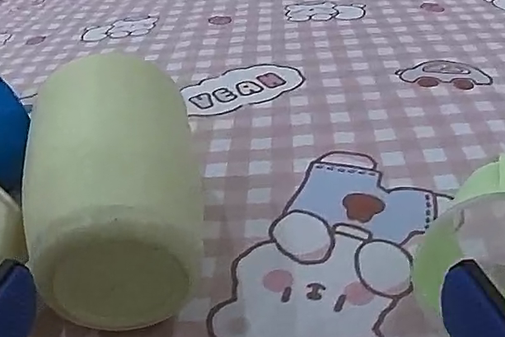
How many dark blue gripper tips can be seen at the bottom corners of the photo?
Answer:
There are two dark blue gripper tips.
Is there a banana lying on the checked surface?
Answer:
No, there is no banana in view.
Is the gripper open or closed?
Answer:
It is open.
Quick check: width of the pale green cup at <108, 196> in cm? Just the number.
Answer:
6.7
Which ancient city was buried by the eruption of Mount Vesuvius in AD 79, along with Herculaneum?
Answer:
Pompeii was buried by that eruption.
